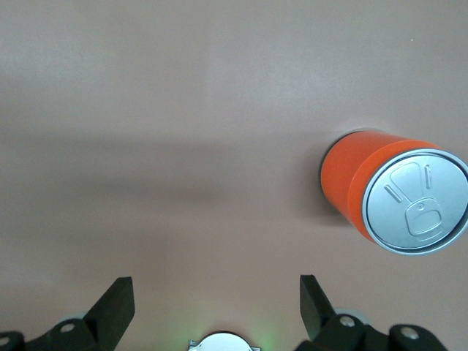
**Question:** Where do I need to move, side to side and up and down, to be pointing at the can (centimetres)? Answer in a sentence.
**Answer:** Relative to where the gripper currently aims, the can lies 25 cm right and 1 cm up.

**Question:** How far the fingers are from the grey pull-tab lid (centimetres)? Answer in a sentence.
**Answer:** The distance separating the grey pull-tab lid from the fingertips is 37 cm.

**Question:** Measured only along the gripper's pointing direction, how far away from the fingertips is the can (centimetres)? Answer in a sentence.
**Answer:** Projected onto the approach axis, the distance from the fingertips to the can comes to 24 cm.

